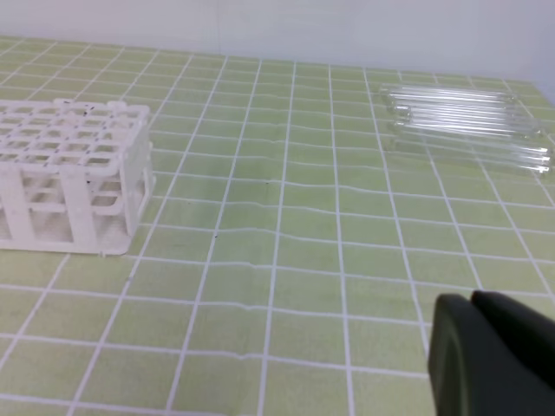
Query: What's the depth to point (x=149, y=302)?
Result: That's 12.7 inches.
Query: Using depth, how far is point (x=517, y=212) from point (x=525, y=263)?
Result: About 2.9 inches, straight-line.
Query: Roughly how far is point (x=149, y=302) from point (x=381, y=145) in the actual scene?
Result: Somewhere around 12.1 inches.
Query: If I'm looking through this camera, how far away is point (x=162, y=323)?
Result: Maybe 12.2 inches.
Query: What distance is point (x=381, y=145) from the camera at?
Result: Somewhere near 20.9 inches.
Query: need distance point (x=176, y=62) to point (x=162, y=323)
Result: That's roughly 18.5 inches.
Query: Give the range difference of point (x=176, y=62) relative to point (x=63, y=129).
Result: 12.8 inches more distance.
